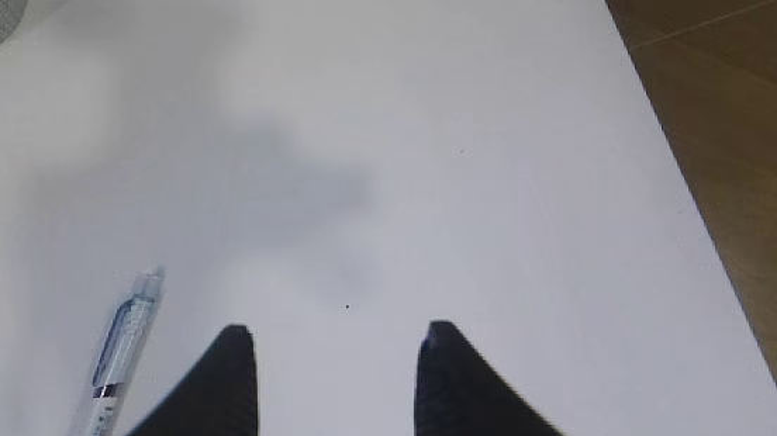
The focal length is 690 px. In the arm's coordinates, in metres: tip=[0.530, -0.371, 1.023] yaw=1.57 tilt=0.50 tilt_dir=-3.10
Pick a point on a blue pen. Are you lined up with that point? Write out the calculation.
Blue pen: at (114, 373)
Where the gripper would land: (335, 282)
Gap right in the picture ≈ -0.108 m
Gap up in the picture ≈ -0.042 m
Picture right, in the arm's axes = (cos(yaw), sin(yaw)) = (cos(1.57), sin(1.57)) = (0.001, 1.000)
Picture up, in the arm's axes = (-sin(yaw), cos(yaw)) = (-1.000, 0.001)
Move = gap right · picture right + gap up · picture up = -0.108 · (0.001, 1.000) + (-0.042) · (-1.000, 0.001) = (0.042, -0.108) m
New position = tip + move = (0.530, -0.371) + (0.042, -0.108) = (0.572, -0.479) m
Distance to move = √(0.042² + (-0.108)²) = 0.116 m
Lined up (within 0.02 m)? 0.116 ≥ 0.02, so no
